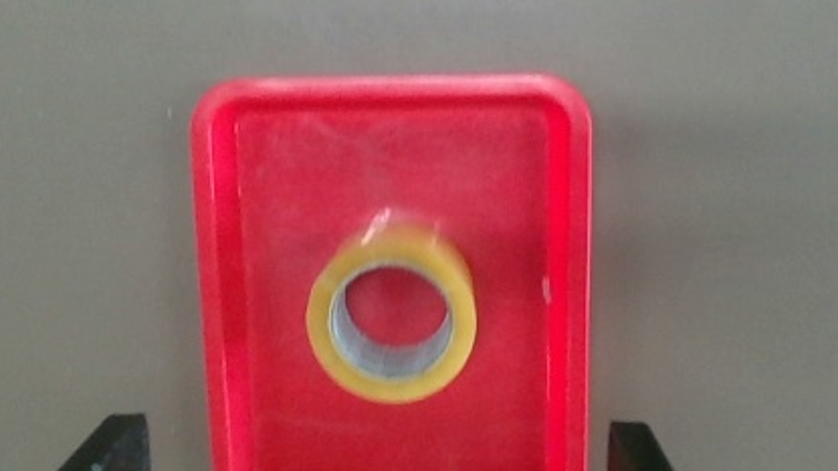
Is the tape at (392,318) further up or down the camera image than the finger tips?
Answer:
The tape at (392,318) is further up in the camera image.
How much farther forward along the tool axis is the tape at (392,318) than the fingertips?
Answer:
Estimated 39.2cm.
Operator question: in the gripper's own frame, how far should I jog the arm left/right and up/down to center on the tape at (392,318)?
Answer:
Move 1.8cm left and 10.4cm down.
